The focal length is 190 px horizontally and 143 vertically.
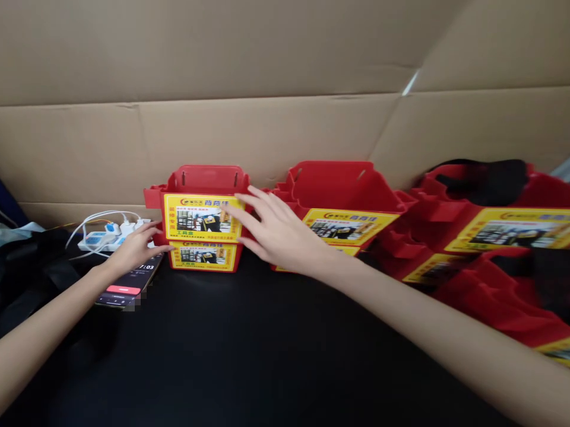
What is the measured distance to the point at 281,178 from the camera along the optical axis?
0.42 meters

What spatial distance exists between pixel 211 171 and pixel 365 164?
26.8 centimetres

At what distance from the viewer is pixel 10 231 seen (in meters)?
0.20

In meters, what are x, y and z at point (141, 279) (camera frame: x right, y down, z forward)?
(-0.265, 0.176, 0.305)

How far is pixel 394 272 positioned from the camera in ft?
1.65

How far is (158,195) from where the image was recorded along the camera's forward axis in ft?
0.83

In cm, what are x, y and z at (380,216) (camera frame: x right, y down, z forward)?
(12.8, 0.5, 36.2)

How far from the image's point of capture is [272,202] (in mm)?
254

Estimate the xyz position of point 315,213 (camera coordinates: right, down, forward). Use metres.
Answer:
(0.042, -0.001, 0.329)

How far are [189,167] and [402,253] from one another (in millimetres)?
451

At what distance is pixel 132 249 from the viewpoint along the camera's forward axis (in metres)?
0.23

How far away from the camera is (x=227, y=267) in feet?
1.24

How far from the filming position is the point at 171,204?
0.25 m

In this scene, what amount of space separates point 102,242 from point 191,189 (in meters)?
0.28

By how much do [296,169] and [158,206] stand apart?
256mm

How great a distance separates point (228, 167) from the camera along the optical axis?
357mm
